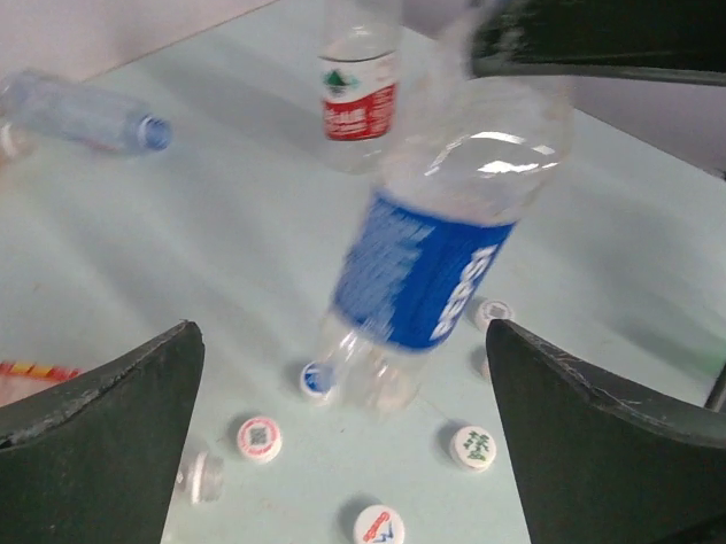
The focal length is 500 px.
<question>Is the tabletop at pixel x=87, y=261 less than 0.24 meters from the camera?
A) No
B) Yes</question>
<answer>A</answer>
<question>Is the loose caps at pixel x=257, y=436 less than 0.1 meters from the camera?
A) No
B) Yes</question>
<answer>A</answer>
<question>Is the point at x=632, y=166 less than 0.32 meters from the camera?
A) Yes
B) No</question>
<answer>B</answer>
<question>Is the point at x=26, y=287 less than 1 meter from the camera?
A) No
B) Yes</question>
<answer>B</answer>
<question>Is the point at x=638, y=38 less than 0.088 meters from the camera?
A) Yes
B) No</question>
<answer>B</answer>
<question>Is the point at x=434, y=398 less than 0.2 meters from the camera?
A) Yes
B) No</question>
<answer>B</answer>
